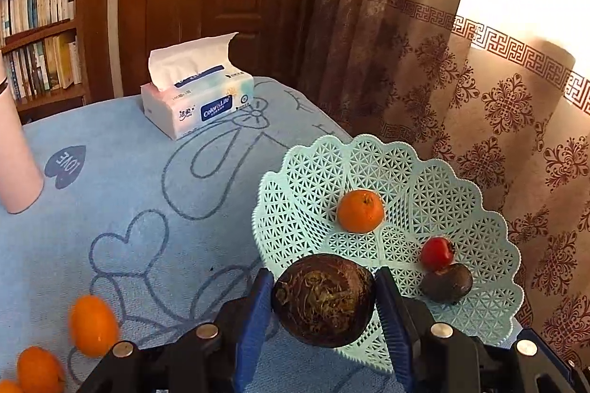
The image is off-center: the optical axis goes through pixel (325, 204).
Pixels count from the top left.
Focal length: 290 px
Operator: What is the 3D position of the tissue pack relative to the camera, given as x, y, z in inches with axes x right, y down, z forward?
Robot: (-5.9, -5.2, 11.9)
